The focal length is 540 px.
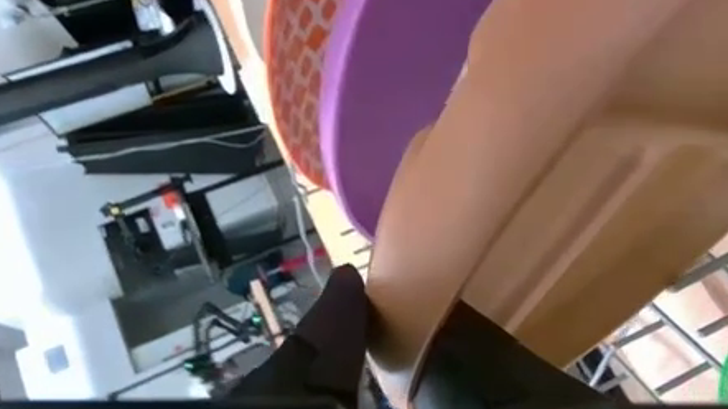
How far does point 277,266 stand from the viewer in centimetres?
337.0

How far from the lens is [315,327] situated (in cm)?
7.8

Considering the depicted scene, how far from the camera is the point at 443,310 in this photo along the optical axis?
82 millimetres

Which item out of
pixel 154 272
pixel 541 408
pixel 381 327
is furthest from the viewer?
pixel 154 272

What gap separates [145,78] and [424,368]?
7.316 ft

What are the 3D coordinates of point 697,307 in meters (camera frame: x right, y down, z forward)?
(0.223, 0.069, 0.364)

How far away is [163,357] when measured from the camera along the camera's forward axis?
346.0cm

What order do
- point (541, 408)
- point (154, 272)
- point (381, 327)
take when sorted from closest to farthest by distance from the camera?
point (541, 408)
point (381, 327)
point (154, 272)

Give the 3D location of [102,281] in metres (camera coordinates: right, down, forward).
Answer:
(-1.831, 0.536, 3.636)

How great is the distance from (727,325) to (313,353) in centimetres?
37.1

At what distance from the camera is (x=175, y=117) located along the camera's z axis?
4068 millimetres

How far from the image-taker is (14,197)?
3.675 m

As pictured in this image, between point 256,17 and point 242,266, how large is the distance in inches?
122.02

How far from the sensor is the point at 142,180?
3.948 metres

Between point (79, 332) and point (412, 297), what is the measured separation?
400.8 cm

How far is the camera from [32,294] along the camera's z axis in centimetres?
349.7

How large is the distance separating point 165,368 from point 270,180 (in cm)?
149.4

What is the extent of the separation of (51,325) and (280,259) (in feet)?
5.346

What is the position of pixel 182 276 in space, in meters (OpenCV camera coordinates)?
(-1.176, 0.462, 3.380)

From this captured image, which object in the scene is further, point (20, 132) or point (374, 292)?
point (20, 132)

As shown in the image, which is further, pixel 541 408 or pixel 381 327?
pixel 381 327

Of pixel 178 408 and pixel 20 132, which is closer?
pixel 178 408

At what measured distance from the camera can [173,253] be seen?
330.6 cm
